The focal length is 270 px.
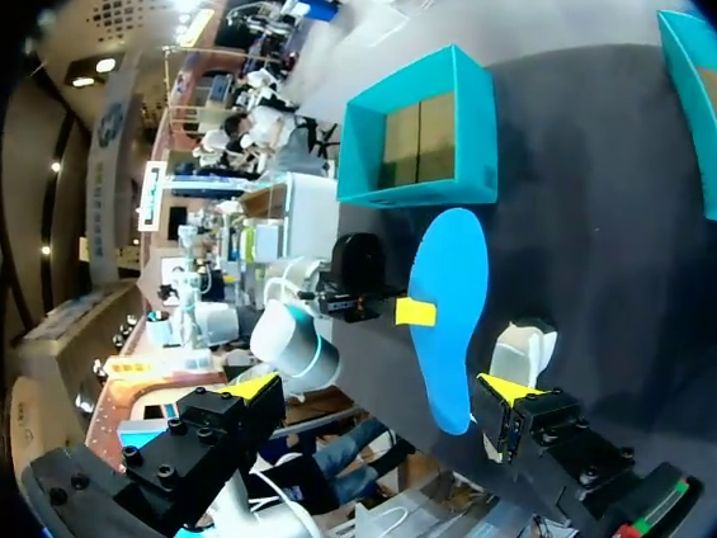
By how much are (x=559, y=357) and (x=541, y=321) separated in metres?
0.074

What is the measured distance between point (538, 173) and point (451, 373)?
14.90 inches

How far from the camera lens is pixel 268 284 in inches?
19.28

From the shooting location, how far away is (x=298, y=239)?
136.1 cm

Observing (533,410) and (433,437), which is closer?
(533,410)

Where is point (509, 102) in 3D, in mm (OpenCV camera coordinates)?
(295, -344, 398)

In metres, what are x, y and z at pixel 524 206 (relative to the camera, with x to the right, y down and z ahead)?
(0.294, -0.117, 0.402)

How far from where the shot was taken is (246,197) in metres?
1.374

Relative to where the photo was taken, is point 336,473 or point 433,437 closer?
point 433,437

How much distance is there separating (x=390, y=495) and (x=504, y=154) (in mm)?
2595

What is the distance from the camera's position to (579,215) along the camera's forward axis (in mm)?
316

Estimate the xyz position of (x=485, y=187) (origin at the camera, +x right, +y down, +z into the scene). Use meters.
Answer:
(0.218, -0.146, 0.413)

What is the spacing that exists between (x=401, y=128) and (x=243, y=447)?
75.0cm

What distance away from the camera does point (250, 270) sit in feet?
6.081

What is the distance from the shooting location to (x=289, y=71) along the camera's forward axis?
404.8 cm

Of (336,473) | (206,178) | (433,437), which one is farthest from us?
(206,178)

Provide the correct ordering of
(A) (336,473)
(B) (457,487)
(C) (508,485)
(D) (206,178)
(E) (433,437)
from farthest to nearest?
(D) (206,178) → (B) (457,487) → (A) (336,473) → (E) (433,437) → (C) (508,485)

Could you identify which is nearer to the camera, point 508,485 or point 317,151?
point 508,485

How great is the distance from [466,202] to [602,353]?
0.388 metres

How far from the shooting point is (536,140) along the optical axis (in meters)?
0.366

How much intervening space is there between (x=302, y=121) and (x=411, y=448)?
276.1cm

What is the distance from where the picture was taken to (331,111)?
4.881 feet

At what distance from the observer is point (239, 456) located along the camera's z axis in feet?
0.204
